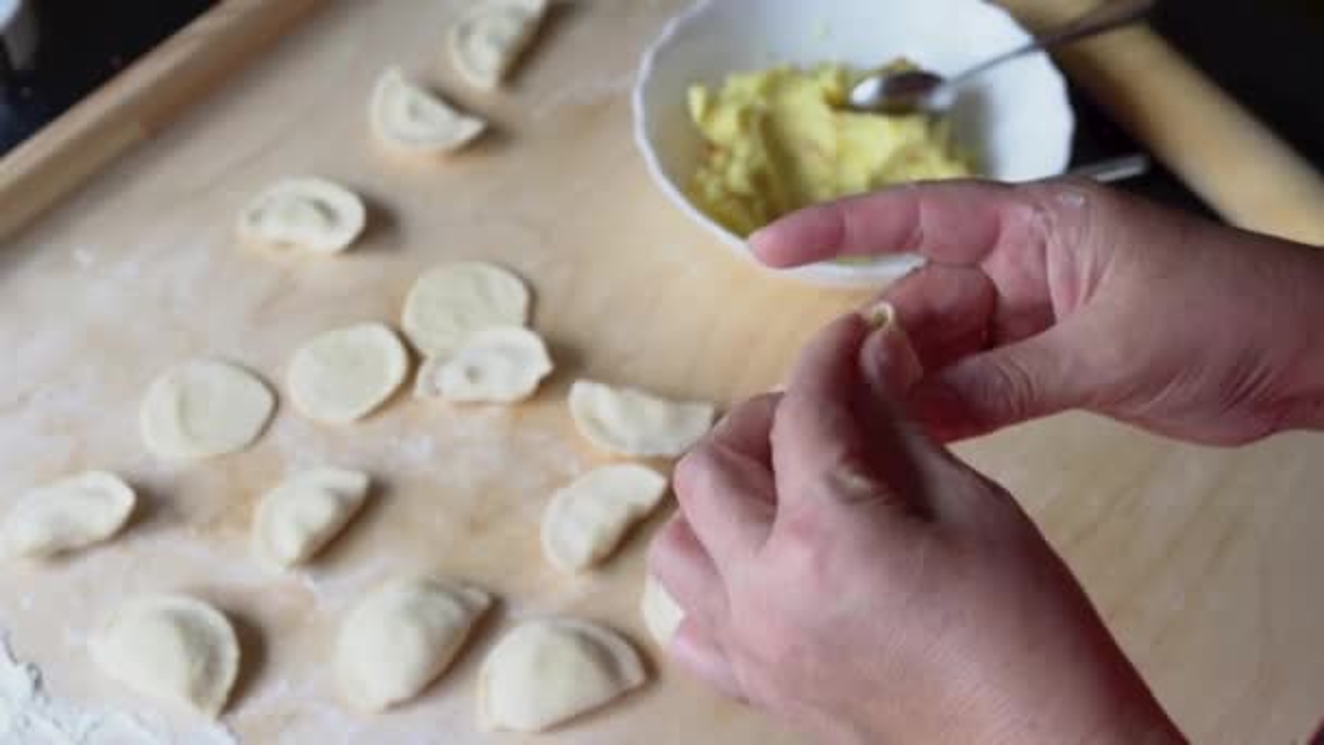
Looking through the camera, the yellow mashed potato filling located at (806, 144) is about 82.6 cm away.
